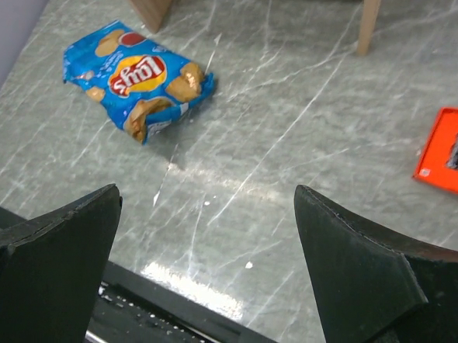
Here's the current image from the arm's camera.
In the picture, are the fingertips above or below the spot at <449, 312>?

Above

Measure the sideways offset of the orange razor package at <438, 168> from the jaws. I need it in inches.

11 in right

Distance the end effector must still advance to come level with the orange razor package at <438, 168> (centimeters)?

Approximately 14 cm

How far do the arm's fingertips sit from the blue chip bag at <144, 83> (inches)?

Approximately 15 in

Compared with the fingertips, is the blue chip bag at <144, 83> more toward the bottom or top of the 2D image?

Top

